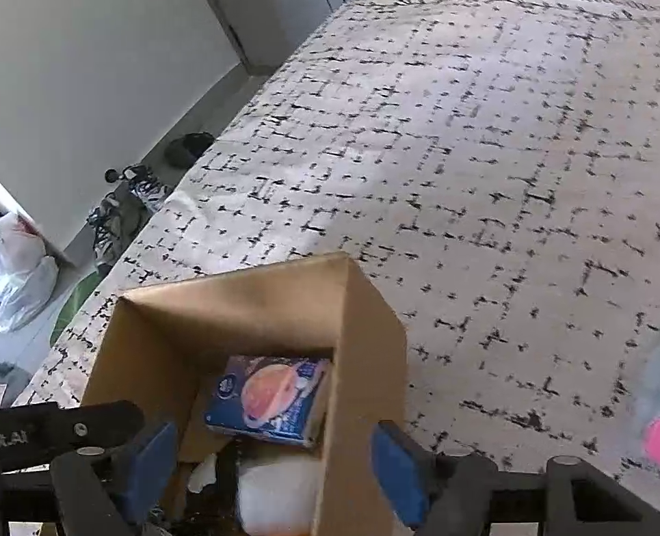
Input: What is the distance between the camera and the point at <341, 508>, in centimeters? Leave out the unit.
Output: 17.3
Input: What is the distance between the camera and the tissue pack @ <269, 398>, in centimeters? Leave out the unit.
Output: 27.7
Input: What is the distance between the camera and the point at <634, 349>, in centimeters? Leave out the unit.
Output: 23.8
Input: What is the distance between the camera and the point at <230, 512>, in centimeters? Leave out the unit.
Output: 24.4
